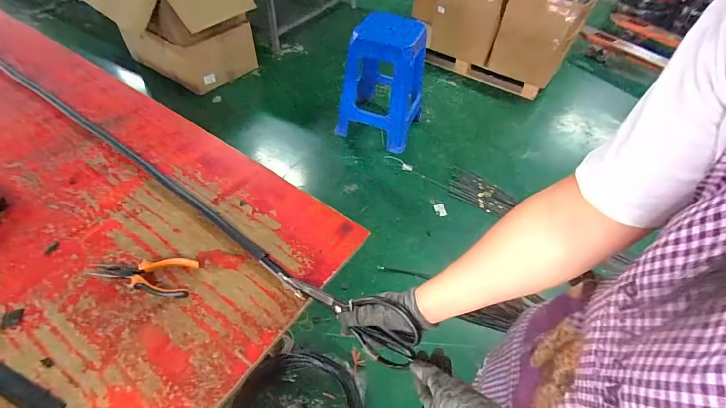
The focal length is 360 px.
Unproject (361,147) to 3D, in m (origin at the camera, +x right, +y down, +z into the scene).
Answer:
(-0.009, -0.307, 1.935)

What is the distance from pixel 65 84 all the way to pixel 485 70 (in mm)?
2281

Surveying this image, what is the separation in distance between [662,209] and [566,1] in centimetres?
213.3

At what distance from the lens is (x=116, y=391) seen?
46.6 cm

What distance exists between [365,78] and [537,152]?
106.0 centimetres

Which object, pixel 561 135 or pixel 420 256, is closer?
pixel 420 256

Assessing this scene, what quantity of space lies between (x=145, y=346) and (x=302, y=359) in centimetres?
74.2

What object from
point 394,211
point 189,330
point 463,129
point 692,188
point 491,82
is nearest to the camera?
point 692,188

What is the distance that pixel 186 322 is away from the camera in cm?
52.7

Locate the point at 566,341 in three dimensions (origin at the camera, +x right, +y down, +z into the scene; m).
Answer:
(0.226, 0.152, 0.396)

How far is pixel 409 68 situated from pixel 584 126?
4.058 ft

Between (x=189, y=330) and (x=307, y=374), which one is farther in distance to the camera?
(x=307, y=374)

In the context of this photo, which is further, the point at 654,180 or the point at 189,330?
the point at 189,330

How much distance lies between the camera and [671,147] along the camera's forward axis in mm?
247

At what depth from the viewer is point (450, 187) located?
178.3 cm

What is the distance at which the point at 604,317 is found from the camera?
0.283 meters

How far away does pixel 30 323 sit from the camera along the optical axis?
1.693 ft

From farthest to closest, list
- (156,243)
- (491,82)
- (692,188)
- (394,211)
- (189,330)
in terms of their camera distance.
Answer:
(491,82)
(394,211)
(156,243)
(189,330)
(692,188)

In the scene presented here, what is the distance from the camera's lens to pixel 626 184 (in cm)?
28.1

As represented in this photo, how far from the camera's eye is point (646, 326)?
237 millimetres

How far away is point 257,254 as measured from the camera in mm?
606

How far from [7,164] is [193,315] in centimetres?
55.5

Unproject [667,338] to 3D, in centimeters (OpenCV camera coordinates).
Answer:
(18.3, 8.1, 21.4)
